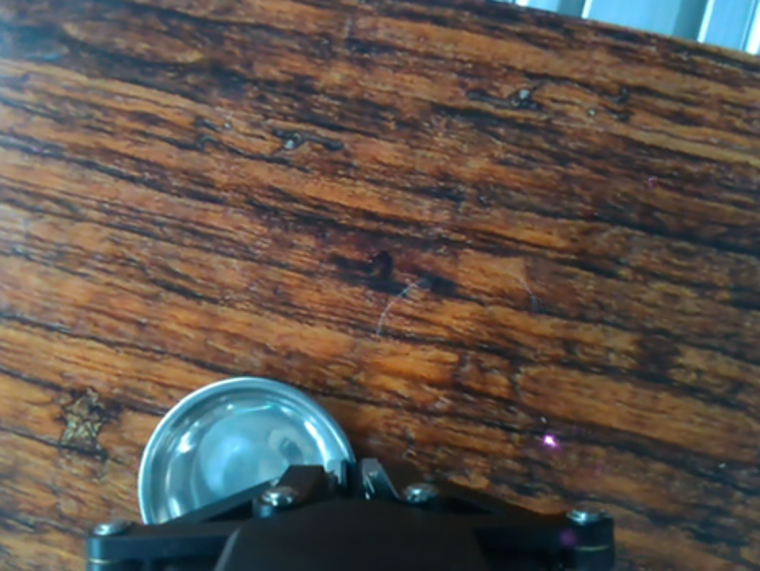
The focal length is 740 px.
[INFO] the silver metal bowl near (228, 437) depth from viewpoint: 24 cm
